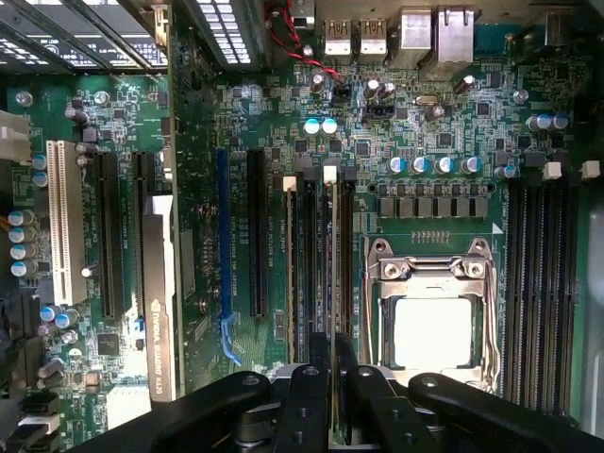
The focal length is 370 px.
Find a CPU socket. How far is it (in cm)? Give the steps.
Location: (432, 316)
Endpoints: (379, 318), (495, 312)
Span in the image = √((495 − 379)² + (318 − 312)²) = 116 px
Actual span ≈ 6.5 cm
Depth = focal length × actual span ÷ span in the image = 370 × 6.5 ÷ 116 = 20.7 cm
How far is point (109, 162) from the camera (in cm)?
19.6
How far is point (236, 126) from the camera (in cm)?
20.3
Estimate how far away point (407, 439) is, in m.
0.074
